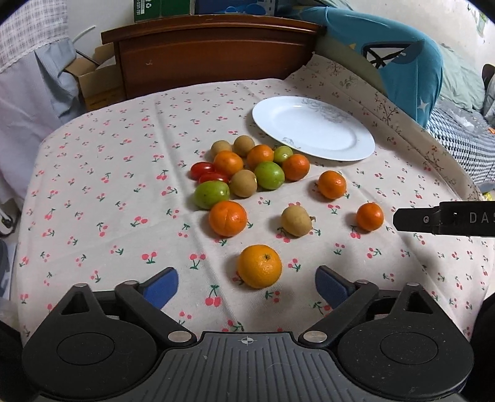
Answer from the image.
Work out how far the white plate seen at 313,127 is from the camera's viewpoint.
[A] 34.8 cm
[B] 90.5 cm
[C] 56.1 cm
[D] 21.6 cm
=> [A]
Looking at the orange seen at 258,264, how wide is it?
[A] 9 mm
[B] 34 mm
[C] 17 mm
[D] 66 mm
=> [B]
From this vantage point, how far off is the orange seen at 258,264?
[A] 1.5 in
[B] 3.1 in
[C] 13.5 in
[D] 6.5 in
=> [D]
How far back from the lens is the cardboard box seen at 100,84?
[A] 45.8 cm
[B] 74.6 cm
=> [A]
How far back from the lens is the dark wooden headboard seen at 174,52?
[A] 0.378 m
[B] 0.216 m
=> [A]
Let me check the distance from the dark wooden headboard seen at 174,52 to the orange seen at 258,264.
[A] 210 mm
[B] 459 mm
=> [B]
